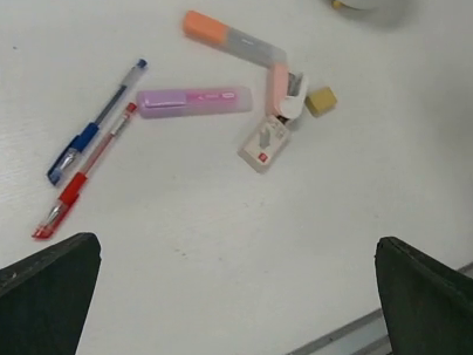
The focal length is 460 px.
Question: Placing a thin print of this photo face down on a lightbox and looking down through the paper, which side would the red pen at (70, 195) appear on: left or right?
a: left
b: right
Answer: b

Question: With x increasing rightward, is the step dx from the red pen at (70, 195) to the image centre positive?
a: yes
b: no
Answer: a

